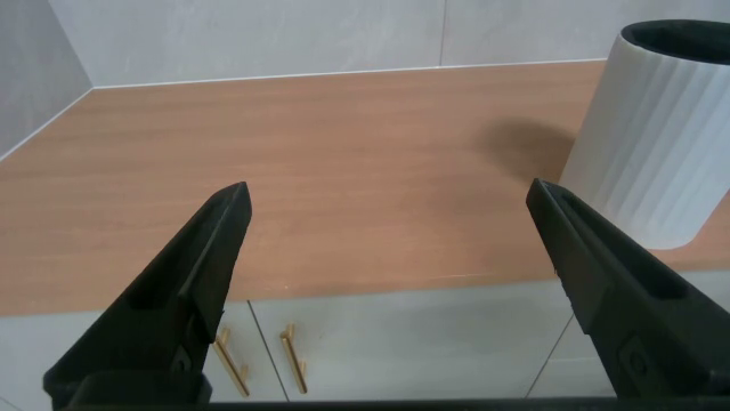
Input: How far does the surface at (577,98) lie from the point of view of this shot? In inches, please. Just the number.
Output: 28.2
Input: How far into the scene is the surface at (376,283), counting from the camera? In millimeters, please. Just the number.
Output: 385
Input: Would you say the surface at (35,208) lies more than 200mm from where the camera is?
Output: Yes
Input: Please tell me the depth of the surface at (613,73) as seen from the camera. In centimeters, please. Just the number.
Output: 36.5
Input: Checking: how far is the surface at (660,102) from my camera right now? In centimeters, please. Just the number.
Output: 32.7
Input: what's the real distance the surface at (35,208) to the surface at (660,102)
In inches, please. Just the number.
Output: 28.8
